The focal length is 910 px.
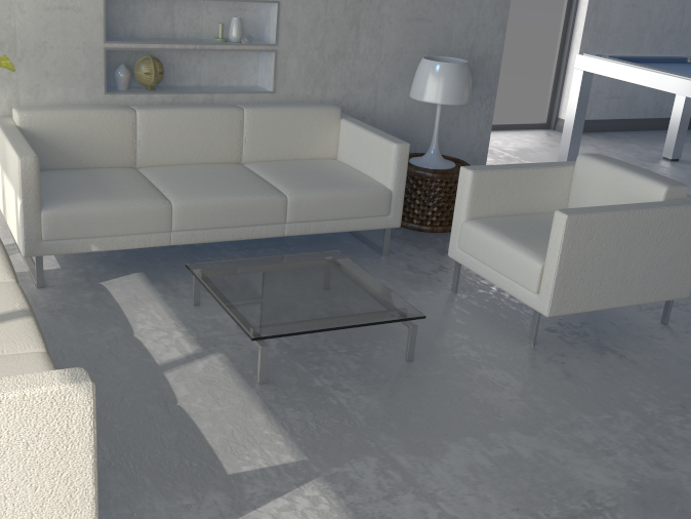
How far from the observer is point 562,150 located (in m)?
7.00

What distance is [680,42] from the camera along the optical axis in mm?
8473

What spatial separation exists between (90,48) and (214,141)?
2.47ft

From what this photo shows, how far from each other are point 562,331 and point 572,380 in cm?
47

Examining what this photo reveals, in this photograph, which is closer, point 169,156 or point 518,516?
point 518,516

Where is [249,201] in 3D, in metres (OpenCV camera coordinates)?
(-0.45, -0.27, 4.24)

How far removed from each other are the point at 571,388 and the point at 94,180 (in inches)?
92.0

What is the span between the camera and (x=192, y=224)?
13.6 ft

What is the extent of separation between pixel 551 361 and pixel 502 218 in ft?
2.59

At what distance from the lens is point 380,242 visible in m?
4.94

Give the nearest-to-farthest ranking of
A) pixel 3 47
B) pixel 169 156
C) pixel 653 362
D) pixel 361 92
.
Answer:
1. pixel 653 362
2. pixel 3 47
3. pixel 169 156
4. pixel 361 92

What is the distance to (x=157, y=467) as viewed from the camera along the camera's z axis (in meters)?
2.74

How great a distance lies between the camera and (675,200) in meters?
3.93

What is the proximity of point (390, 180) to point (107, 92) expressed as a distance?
4.91 feet

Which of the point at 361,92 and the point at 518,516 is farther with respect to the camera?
the point at 361,92

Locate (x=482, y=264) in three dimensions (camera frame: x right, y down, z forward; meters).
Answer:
(0.61, 0.02, 4.10)

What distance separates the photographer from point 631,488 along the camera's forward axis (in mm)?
2872

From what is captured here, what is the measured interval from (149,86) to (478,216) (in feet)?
6.16

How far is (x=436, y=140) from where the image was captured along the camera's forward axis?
5.20 meters

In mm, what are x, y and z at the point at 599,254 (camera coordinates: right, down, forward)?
(1029, -17, 3734)

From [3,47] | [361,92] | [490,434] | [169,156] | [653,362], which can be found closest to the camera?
[490,434]

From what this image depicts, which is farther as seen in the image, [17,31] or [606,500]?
[17,31]

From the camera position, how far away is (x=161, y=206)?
160 inches
